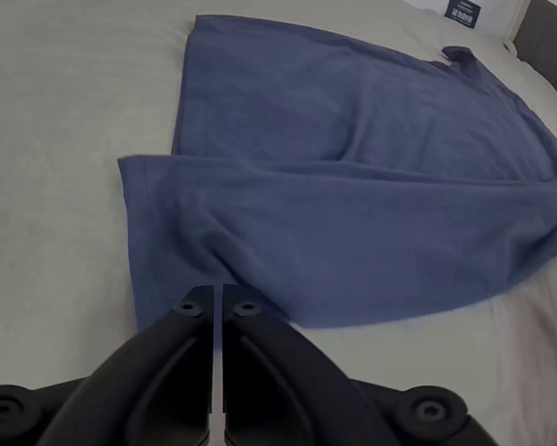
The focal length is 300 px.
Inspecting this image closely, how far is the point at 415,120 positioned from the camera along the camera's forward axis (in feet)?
0.967

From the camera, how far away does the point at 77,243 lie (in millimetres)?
144

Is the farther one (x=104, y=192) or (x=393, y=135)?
(x=393, y=135)

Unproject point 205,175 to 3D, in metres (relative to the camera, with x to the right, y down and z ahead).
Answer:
(-0.045, -0.029, 0.179)

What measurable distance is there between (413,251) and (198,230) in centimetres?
14.4

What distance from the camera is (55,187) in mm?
154

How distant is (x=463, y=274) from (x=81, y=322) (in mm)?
248

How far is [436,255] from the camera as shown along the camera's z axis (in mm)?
204

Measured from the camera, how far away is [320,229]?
184 mm

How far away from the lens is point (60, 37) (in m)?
0.233

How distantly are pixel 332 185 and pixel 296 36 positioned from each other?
23.9 cm

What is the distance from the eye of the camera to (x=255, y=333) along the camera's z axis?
0.271 ft

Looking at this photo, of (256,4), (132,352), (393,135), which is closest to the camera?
(132,352)

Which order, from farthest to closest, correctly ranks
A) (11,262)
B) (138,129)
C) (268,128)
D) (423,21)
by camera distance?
1. (423,21)
2. (268,128)
3. (138,129)
4. (11,262)

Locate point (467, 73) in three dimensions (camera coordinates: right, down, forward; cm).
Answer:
(35.5, -23.6, 43.2)

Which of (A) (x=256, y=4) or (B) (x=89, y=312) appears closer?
(B) (x=89, y=312)

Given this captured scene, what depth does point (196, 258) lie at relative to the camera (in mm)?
153

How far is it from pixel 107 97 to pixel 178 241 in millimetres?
151

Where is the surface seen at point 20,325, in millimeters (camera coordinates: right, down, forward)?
(-126, 62, 112)

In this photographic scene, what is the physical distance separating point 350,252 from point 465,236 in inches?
4.43

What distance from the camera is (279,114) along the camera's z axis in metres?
0.242

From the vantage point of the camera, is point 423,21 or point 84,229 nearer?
point 84,229

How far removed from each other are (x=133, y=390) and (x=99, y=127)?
0.652 ft
